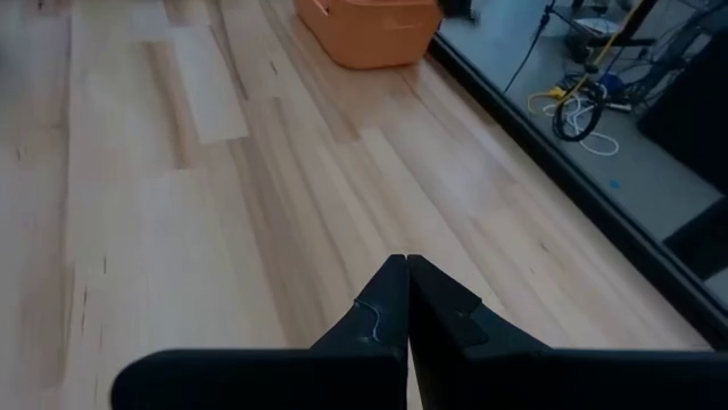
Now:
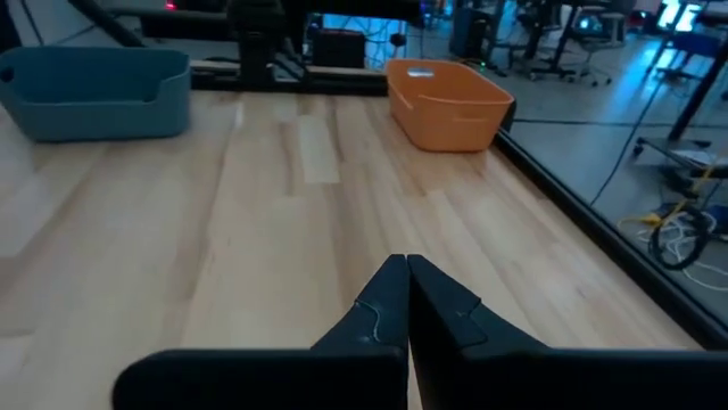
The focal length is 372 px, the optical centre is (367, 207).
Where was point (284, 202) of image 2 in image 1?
[176, 178]
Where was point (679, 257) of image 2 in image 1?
[577, 129]
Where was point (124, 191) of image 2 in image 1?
out of view
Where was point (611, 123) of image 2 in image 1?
out of view
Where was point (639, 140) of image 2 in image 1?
[547, 9]
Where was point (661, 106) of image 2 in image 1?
out of view
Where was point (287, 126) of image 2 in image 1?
[158, 47]
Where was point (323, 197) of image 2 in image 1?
[229, 161]
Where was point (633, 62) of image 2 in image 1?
out of view
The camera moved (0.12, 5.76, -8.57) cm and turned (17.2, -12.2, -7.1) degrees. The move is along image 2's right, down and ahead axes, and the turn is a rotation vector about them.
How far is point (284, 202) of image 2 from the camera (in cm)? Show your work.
Same point in image 1: (176, 178)
Lens distortion: small
Without the rotation = (176, 178) rotated by (-17.2, 12.2, 7.1) degrees = (264, 272)
Shift in y = 272 - 202 = 70 px
Pixels from centre = 272 - 207 = 65 px
Depth = (focal length * move down - pixels from centre * move ahead) / shift = (372 * 5.76 - 65 * (-8.57)) / 70 = (2142.72 - (-557.05)) / 70 = 2699.77 / 70 = 38.6 cm
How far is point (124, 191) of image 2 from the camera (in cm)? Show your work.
Same point in image 1: out of view, so can't triangulate
Estimated depth ~ 37.2 cm
